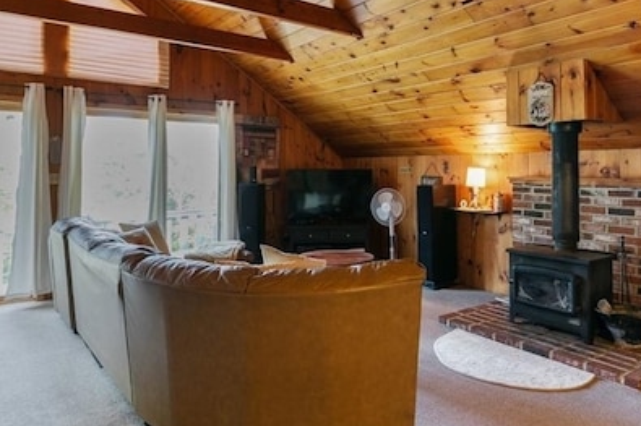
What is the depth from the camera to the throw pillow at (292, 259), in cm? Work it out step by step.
Edge pixels: (261, 252), (326, 265)
Actual size across the view ≈ 38.6 cm
Size in the image = √((326 − 261)² + (265 − 252)²) = 66 px
Focal length ≈ 520 px
Distance = focal length × actual size ÷ size in the image = 520 × 38.6 ÷ 66 = 304.1 cm
